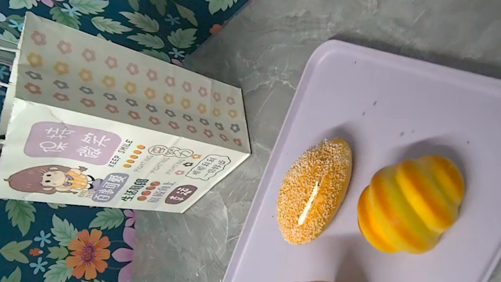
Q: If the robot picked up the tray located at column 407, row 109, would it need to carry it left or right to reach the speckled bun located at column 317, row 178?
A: left
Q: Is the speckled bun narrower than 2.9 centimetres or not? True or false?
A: False.
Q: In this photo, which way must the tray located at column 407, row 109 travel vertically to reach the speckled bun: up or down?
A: down
